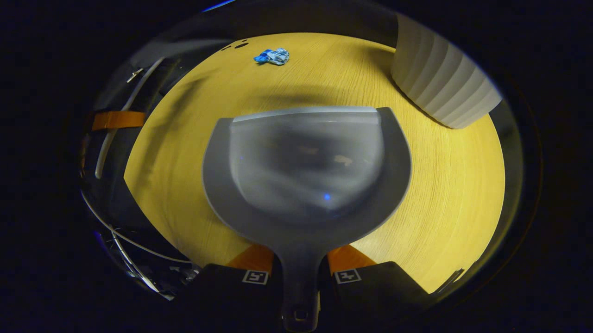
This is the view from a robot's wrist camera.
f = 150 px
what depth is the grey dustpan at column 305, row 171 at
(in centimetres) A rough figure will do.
14 centimetres
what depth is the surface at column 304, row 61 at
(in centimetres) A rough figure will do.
22 centimetres
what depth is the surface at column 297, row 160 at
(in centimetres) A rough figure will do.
15 centimetres
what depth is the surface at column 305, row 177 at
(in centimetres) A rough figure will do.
14 centimetres
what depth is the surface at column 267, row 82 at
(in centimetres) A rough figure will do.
21 centimetres
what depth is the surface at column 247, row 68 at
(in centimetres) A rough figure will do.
23 centimetres
